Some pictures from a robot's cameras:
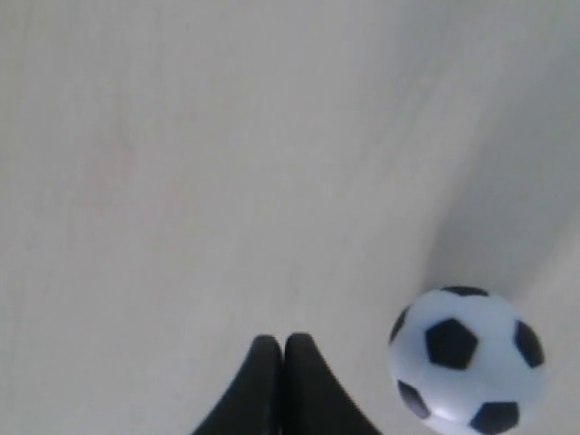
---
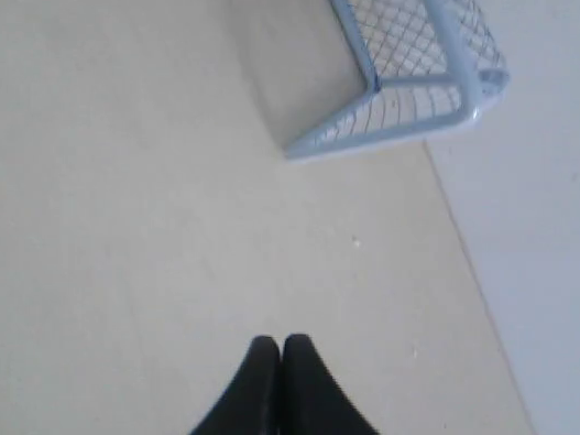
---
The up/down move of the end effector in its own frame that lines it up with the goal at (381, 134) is 2.8 cm up.
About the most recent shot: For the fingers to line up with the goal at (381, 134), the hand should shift 4.3 cm right.
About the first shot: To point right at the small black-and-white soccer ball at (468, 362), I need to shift 3.8 cm right and 0.6 cm up.
